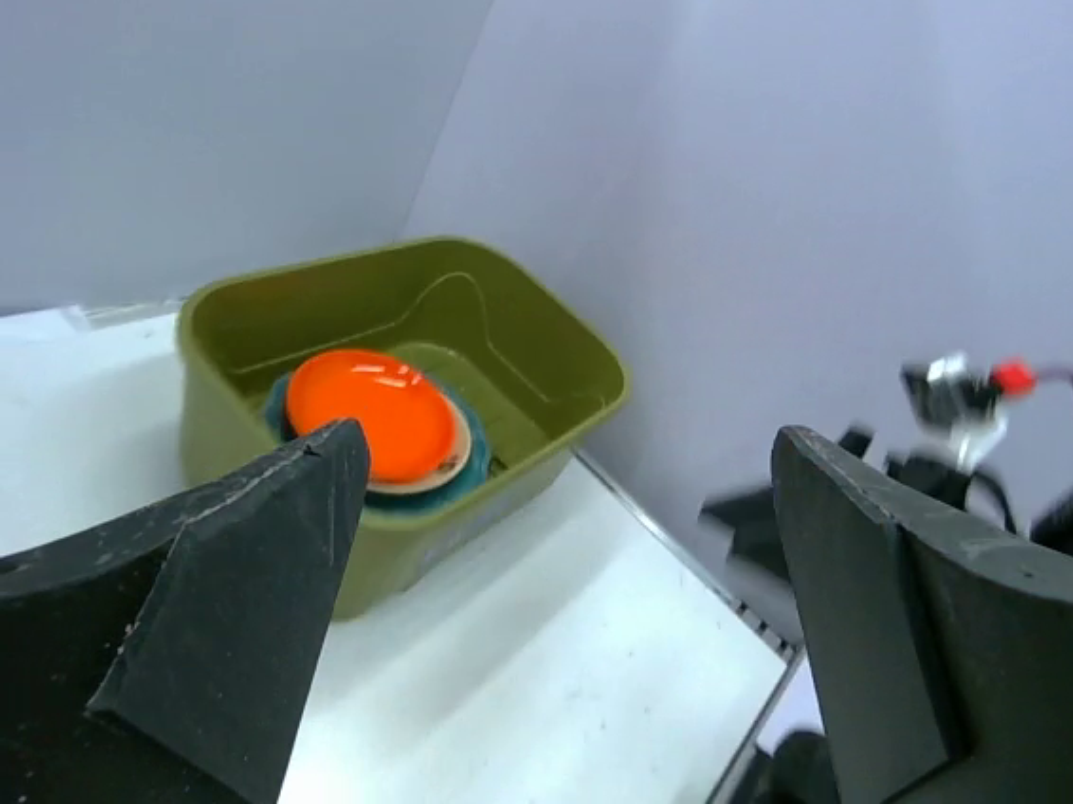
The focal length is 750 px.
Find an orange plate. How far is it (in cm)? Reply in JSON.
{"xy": [402, 414], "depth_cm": 67.9}
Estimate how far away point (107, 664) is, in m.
0.073
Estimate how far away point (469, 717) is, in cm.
59.7
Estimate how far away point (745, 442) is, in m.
0.835
